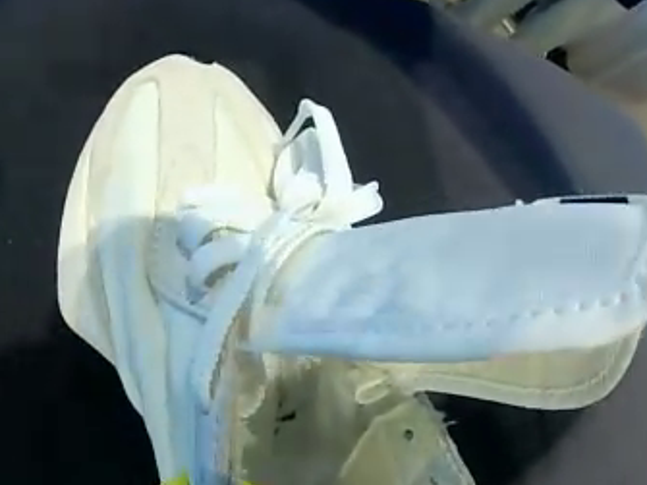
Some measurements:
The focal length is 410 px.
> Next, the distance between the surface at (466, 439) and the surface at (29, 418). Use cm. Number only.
28.6
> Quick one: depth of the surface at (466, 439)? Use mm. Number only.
260
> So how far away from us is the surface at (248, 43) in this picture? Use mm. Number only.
267
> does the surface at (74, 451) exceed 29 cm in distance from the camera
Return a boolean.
false
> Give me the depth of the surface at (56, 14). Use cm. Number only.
22.3
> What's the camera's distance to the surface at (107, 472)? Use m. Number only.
0.170
